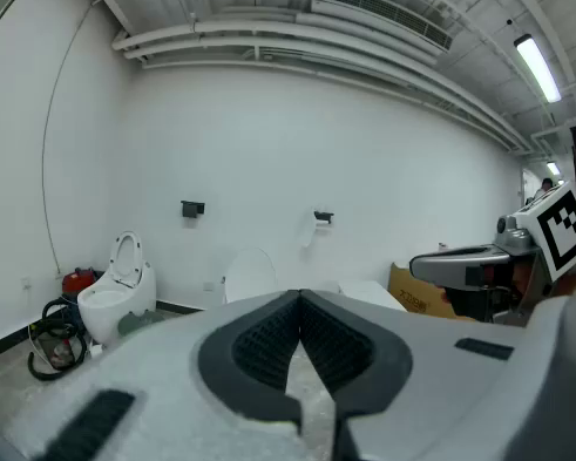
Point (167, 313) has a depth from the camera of 155.9 centimeters.
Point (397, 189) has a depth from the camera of 161.1 centimeters.
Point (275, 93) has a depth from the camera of 139.3 centimeters.
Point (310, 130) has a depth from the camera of 147.1 centimeters.
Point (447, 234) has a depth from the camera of 174.4 centimeters.
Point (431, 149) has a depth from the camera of 158.5 centimeters.
